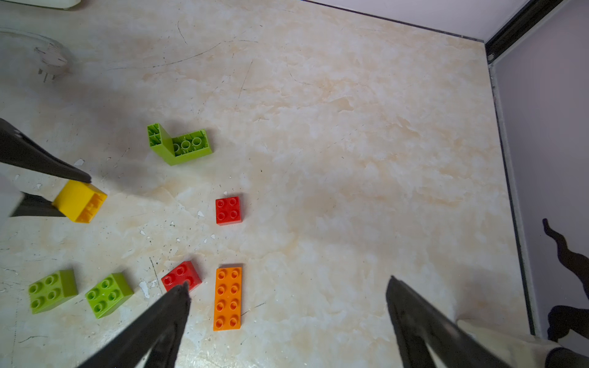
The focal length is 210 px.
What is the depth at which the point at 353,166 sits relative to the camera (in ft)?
1.099

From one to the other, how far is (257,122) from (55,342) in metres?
0.361

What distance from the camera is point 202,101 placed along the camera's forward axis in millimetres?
357

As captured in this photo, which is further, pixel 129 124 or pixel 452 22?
pixel 452 22

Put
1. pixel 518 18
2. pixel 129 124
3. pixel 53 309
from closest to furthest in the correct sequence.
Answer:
pixel 53 309, pixel 129 124, pixel 518 18

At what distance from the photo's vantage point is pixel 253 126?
1.140ft

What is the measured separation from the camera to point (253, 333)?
25.3 centimetres

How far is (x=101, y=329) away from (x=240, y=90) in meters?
0.364

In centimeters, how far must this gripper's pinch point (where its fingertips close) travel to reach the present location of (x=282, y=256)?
19.6

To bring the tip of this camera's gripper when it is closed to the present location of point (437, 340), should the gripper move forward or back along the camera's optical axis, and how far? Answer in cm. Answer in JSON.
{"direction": "back", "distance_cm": 2.7}

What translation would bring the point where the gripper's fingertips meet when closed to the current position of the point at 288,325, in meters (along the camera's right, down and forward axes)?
(0.001, 0.123, 0.163)

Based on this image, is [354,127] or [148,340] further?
[354,127]

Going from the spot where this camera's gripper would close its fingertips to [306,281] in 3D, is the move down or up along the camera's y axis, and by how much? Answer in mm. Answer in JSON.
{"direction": "down", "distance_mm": 80}

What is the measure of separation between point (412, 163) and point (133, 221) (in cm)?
43.4

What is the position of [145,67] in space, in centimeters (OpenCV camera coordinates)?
(-25.6, -18.5, 37.1)

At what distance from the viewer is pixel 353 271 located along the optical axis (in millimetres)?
284

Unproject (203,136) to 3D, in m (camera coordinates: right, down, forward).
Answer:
(-0.127, -0.057, 0.315)

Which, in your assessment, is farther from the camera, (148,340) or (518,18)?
(518,18)

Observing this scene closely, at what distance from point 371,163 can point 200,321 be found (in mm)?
319

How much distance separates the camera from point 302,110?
1.192 feet

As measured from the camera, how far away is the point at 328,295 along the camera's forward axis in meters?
0.272

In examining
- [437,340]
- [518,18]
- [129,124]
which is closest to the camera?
[437,340]

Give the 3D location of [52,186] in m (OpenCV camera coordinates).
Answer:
(-0.336, 0.013, 0.294)

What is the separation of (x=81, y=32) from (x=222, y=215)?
44.2 cm

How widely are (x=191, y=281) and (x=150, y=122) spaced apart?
24.4 cm

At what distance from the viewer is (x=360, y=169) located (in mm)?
334

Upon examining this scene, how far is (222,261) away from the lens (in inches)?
10.91
